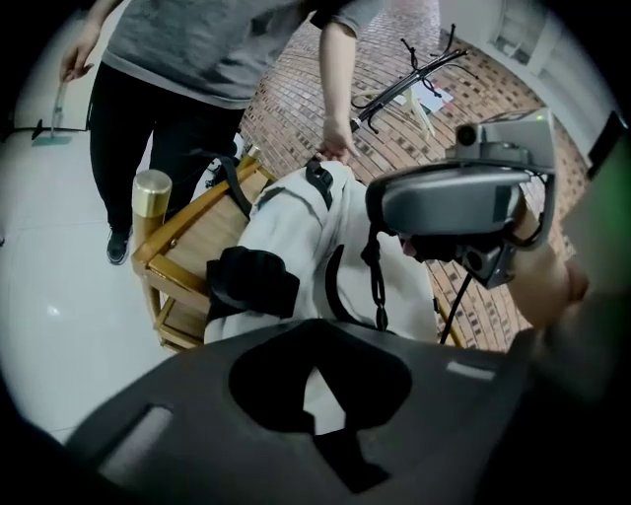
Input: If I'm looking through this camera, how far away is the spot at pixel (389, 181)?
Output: 2.5 inches
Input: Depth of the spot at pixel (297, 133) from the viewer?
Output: 38.9 inches
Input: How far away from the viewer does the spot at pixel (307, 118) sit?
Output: 36.7 inches
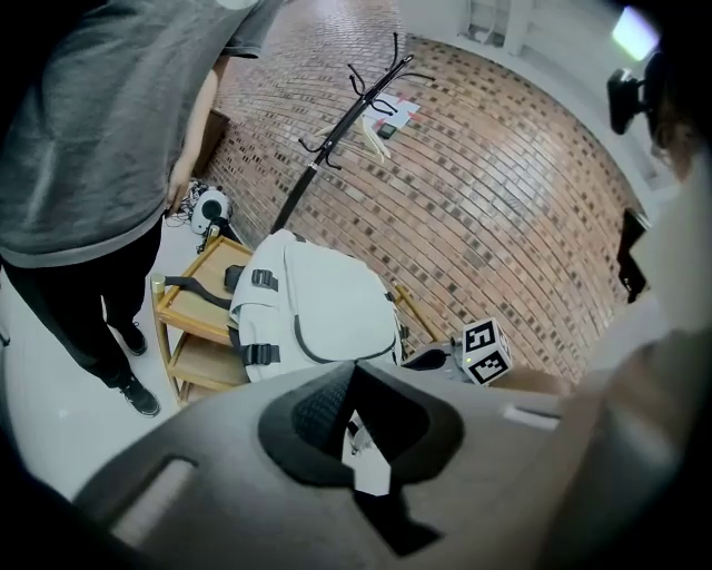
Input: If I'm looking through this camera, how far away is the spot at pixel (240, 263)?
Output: 15.0 inches
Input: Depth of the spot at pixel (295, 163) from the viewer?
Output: 40.7 inches
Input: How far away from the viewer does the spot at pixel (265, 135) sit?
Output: 43.8 inches
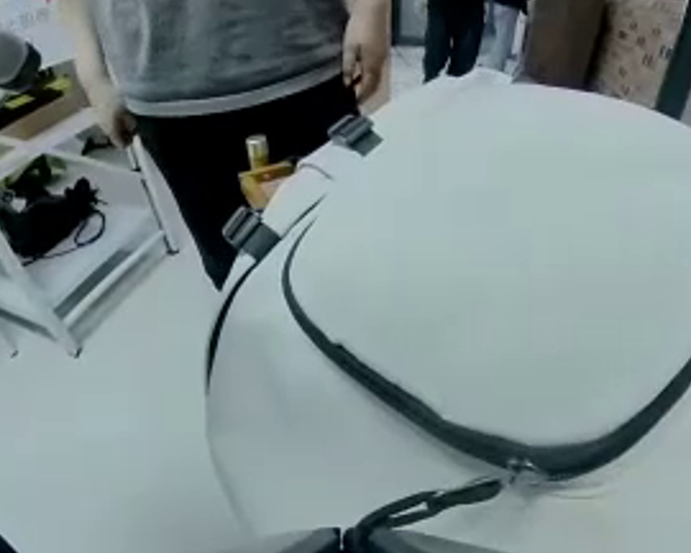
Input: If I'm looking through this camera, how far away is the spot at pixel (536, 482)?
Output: 4.5 inches
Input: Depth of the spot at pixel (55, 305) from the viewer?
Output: 42.8 inches
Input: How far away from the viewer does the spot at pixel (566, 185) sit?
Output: 7.5 inches
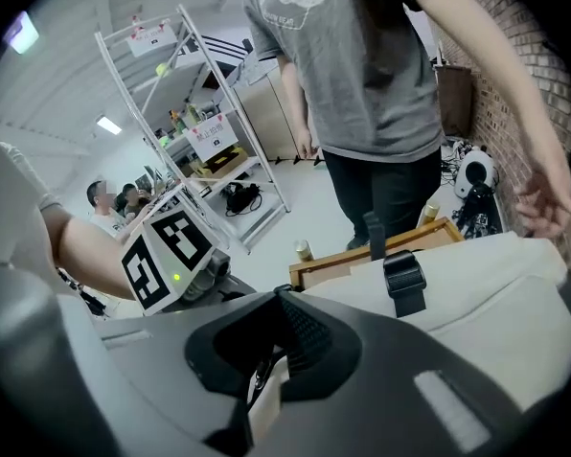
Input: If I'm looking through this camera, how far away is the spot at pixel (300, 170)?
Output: 77.9 inches
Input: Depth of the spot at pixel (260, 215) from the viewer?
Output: 50.4 inches
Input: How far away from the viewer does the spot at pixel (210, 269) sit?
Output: 5.5 inches
